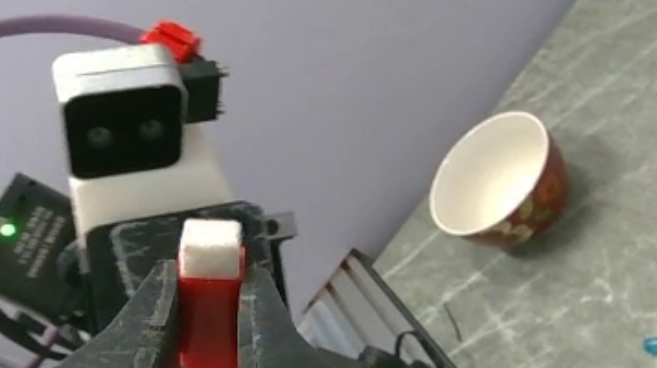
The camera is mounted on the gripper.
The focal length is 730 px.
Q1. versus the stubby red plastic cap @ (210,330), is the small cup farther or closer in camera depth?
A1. farther

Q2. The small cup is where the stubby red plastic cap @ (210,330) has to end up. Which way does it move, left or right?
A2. right

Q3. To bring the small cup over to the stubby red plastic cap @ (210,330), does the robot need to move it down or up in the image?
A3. down

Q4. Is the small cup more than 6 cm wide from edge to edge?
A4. yep

